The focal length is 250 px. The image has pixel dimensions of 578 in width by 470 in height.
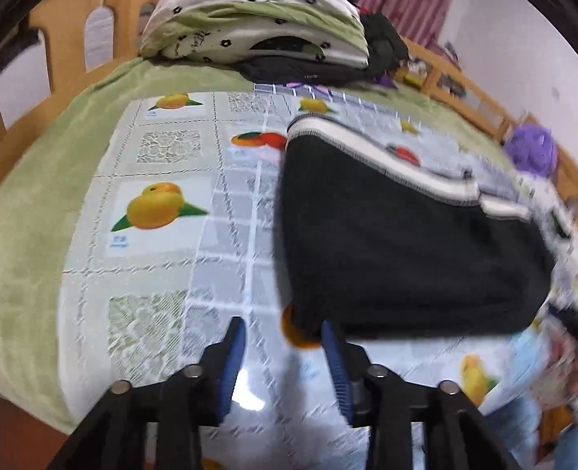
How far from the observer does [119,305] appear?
13.5 cm

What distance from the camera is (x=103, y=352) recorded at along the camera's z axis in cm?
11.1

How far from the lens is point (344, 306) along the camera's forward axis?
16.3 centimetres

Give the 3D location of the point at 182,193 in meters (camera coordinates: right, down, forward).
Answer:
(-0.100, -0.041, 0.218)

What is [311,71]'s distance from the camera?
53.2 cm

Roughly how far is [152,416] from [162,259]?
130 millimetres

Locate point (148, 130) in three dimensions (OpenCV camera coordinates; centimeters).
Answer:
(-18.5, -14.4, 27.2)

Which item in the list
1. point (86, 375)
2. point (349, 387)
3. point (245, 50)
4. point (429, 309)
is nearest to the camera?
point (349, 387)

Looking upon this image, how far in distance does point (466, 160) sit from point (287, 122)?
1.703ft

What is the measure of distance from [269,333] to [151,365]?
8.0 cm

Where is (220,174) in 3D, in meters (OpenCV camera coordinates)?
(-0.071, -0.063, 0.247)

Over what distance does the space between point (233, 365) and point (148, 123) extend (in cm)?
33.7

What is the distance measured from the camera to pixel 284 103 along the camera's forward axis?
39.7 cm

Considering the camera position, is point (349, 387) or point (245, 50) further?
point (245, 50)

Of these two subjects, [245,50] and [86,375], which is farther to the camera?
[245,50]

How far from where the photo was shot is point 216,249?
0.19m

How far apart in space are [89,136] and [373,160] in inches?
15.32

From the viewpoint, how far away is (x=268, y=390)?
0.13 m

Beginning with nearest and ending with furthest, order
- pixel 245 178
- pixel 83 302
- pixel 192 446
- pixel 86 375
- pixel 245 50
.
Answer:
pixel 192 446
pixel 86 375
pixel 83 302
pixel 245 178
pixel 245 50

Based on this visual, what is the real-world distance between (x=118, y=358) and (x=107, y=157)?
231mm

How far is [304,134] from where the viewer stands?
0.27 meters

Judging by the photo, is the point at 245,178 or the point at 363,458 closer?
the point at 363,458

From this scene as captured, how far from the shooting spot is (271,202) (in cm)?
23.6
